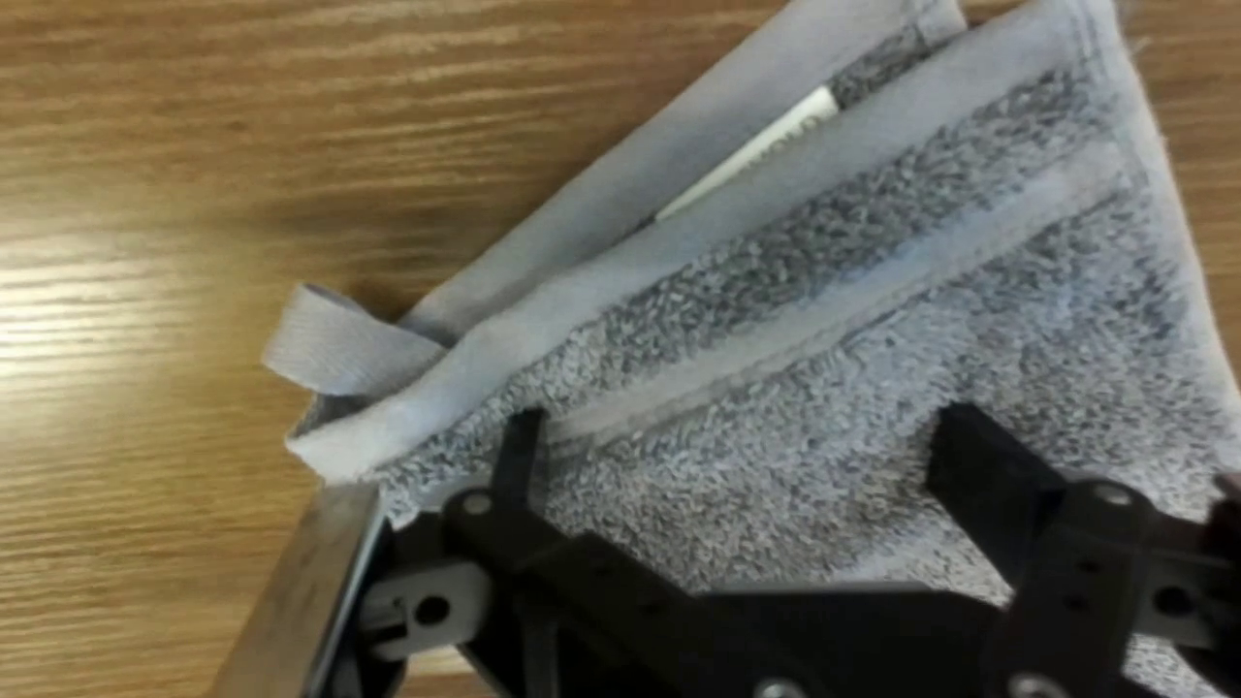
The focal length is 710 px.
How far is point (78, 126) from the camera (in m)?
0.14
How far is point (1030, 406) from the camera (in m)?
0.16
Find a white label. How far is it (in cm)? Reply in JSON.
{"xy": [816, 108], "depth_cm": 14.0}
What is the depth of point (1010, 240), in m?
0.14
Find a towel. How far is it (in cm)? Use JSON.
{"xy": [941, 260], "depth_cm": 14.6}
